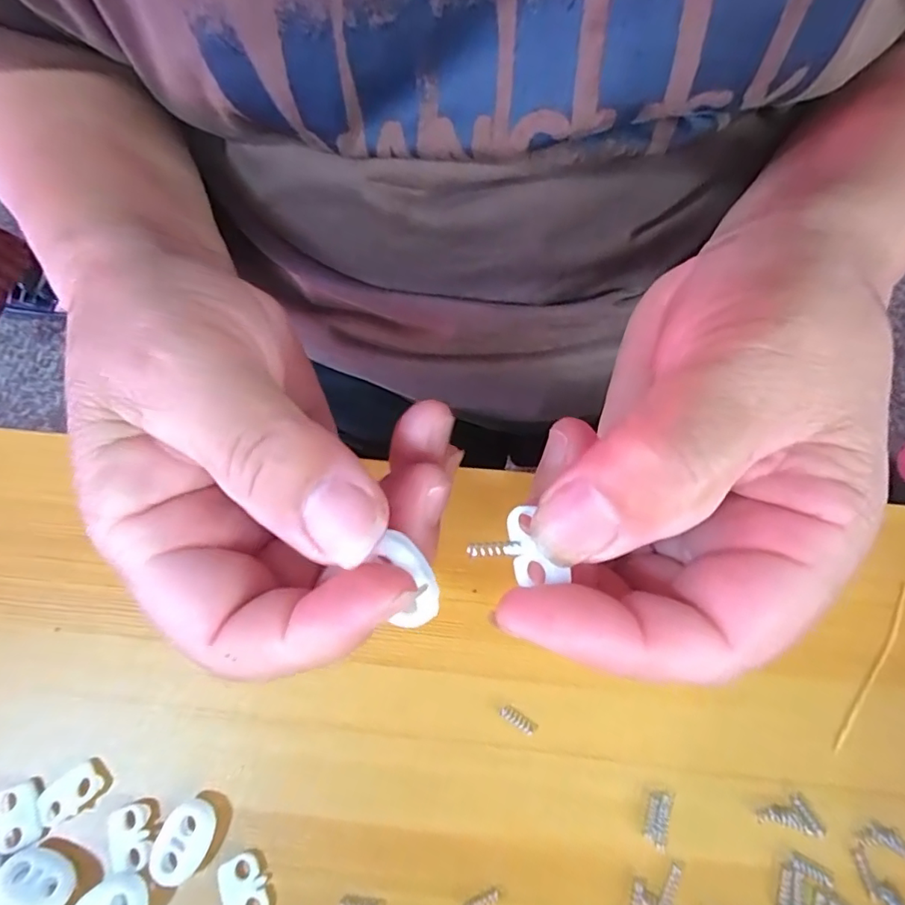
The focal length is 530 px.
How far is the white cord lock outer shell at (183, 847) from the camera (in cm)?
16.2
